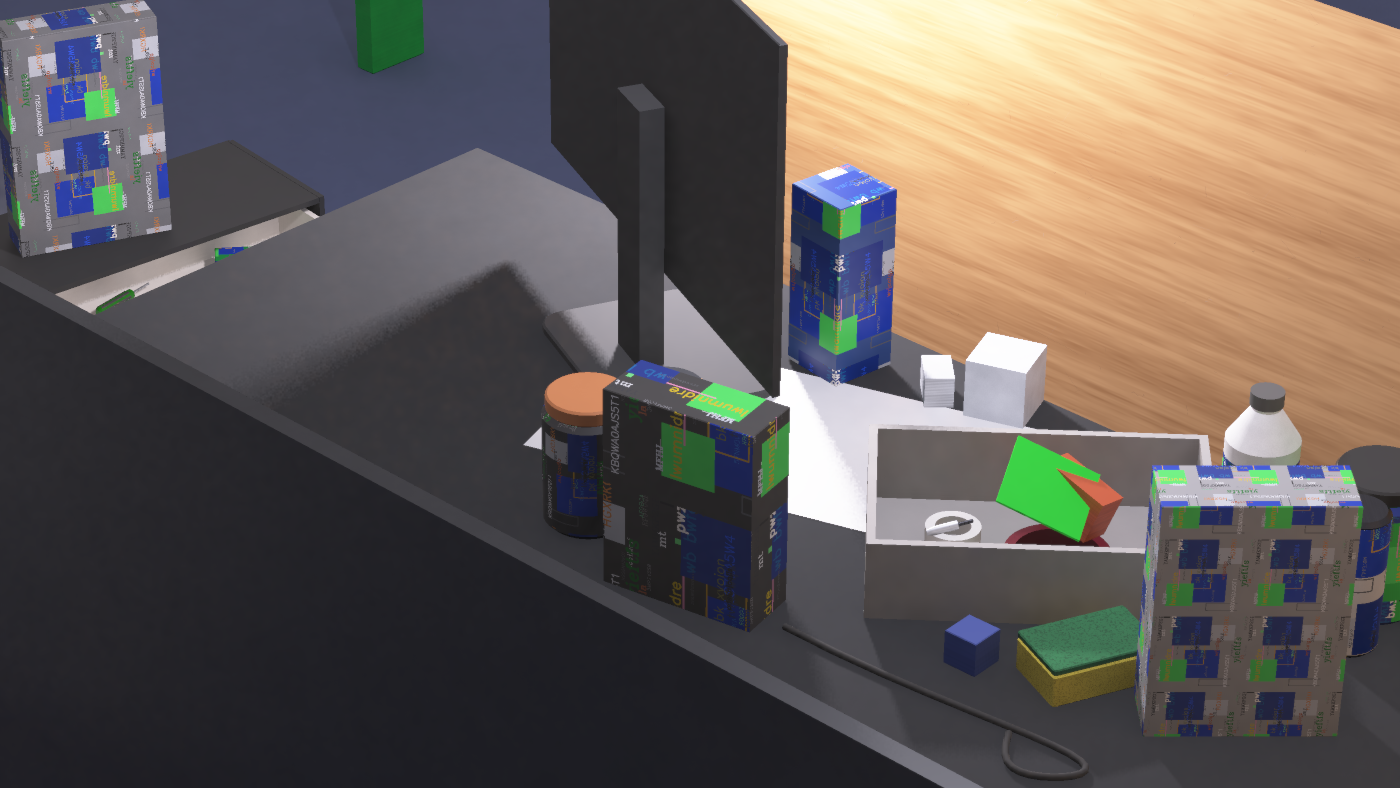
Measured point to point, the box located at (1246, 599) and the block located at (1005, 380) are 0.53 meters apart.
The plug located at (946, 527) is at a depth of 3.19 meters.
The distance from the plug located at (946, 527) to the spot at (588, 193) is 2.64 meters.
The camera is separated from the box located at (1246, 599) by 2.91 meters.
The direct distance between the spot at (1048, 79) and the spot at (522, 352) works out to 0.66 meters.
